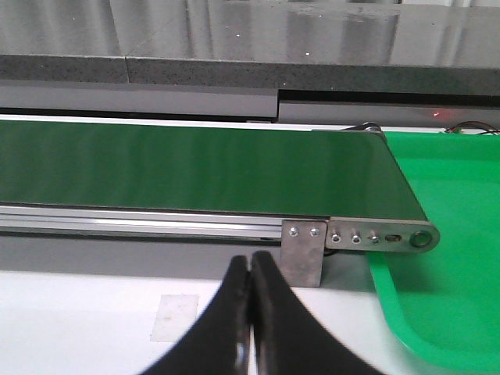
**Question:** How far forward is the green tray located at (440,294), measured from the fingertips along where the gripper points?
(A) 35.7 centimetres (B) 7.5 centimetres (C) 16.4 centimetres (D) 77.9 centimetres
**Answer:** C

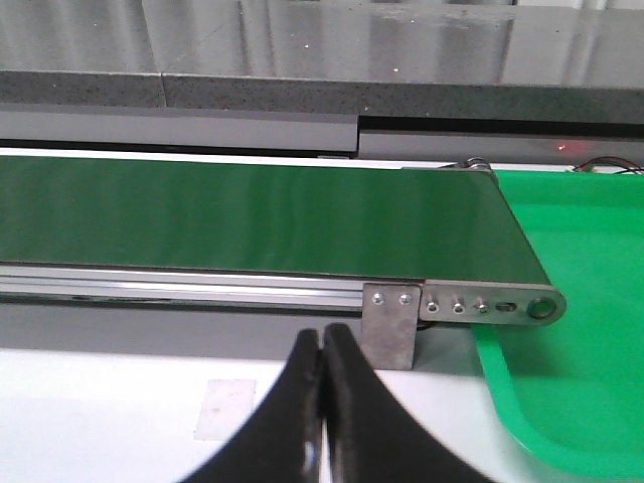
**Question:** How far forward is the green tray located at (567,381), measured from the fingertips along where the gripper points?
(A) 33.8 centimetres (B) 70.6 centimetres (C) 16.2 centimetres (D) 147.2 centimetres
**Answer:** C

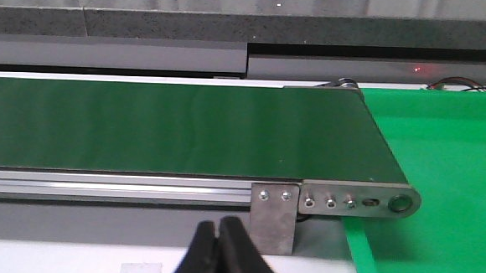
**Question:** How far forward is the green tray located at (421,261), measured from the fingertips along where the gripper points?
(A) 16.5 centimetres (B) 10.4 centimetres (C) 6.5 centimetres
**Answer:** A

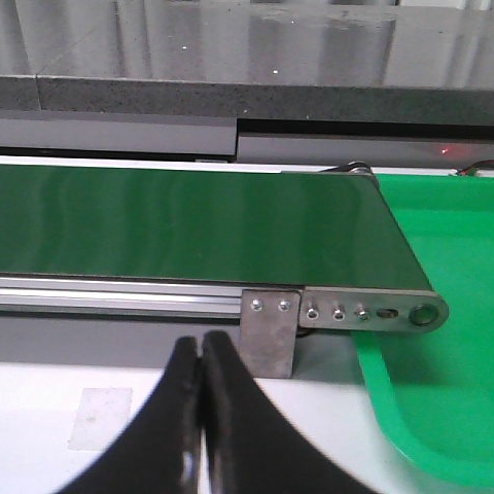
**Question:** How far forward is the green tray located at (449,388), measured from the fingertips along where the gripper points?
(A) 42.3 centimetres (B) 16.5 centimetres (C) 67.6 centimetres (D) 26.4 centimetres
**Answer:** B

